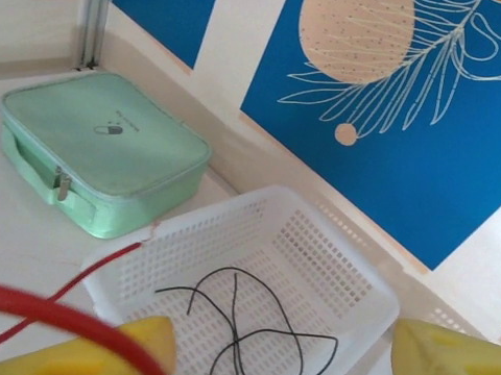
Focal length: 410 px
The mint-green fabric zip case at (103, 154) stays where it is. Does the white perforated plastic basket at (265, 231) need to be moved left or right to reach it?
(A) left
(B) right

A

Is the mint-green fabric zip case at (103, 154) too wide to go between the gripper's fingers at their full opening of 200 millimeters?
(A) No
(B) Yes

B

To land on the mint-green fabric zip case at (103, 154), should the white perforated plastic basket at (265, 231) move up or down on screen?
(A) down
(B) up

B

